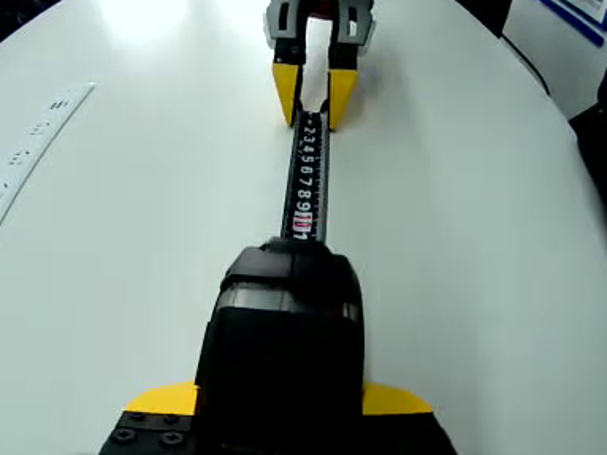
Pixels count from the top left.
> Next: point (447,233) or point (385,302), which is closer to the camera? Use a full sentence.
Point (447,233) and point (385,302) differ in depth, and the closer of them is point (385,302).
> Point (243,40) is how far from the camera (inches)? Tell me briefly.
The range from the camera to point (243,40) is 14.0in.
> For this photo, is point (209,54) or point (400,156) closer to the camera? Use a full sentence.
In the depth comparison of point (209,54) and point (400,156), the closer one is point (400,156).
> Camera-to-point (143,32) range (inches)? Tell me briefly.
The camera is separated from point (143,32) by 15.4in.
> What's the camera depth reading for point (382,35) (inches)? Tell me briefly.
The camera's distance to point (382,35) comes out to 15.1in.
